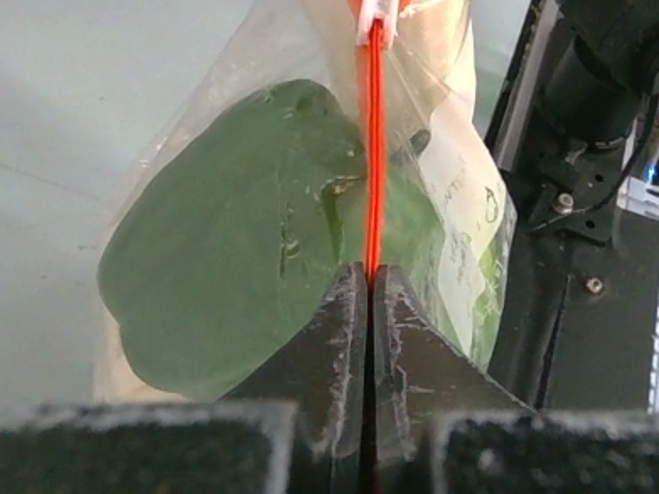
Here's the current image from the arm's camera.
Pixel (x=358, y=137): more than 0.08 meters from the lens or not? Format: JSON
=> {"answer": true}
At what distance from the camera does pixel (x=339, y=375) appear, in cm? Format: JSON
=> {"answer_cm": 9.0}
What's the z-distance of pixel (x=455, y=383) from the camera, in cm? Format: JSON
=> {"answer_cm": 8.6}
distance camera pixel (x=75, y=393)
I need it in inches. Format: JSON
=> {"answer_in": 14.1}
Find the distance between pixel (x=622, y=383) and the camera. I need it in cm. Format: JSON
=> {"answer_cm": 39.7}
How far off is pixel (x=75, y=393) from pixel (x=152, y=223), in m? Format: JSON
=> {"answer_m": 0.195}
